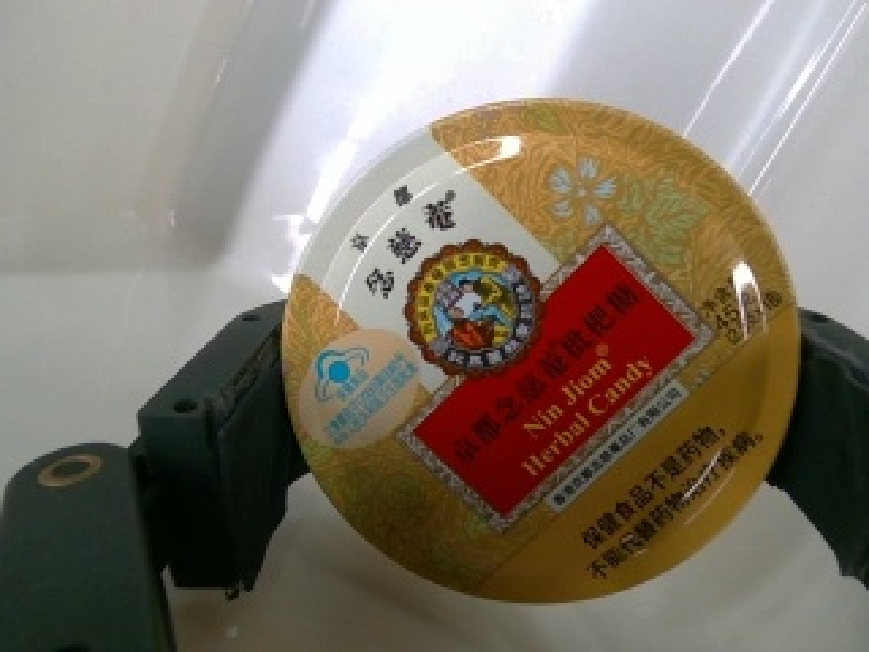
What width must the gripper clear to close on the round candy tin located at 541,324? A rough figure will do.
7 cm
